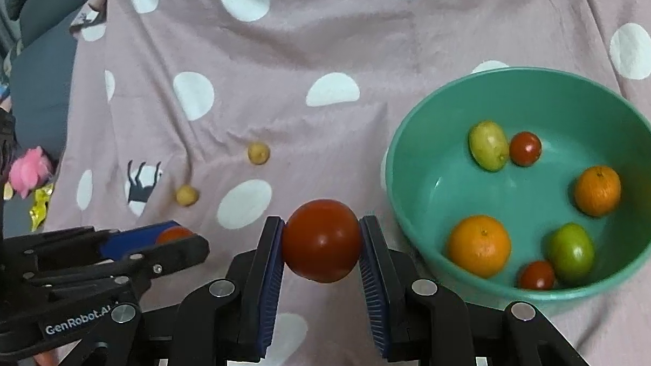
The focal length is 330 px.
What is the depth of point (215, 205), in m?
0.370
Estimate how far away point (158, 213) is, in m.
0.353
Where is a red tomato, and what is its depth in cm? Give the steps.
Pixel: (321, 241)
Edge pixels: (308, 279), (336, 201)
Span in pixels = sqrt((336 - 308)^2 + (279 - 201)^2) = 83 px
True span: about 2.9 cm
Distance from the camera = focal length * true span / span in pixels = 330 * 2.9 / 83 = 11.5 cm
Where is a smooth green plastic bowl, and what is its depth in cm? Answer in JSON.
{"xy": [585, 126], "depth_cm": 21.7}
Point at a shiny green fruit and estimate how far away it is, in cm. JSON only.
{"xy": [570, 246], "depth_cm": 16.5}
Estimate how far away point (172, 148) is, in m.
0.422
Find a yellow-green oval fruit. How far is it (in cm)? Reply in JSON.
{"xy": [486, 138], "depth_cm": 25.9}
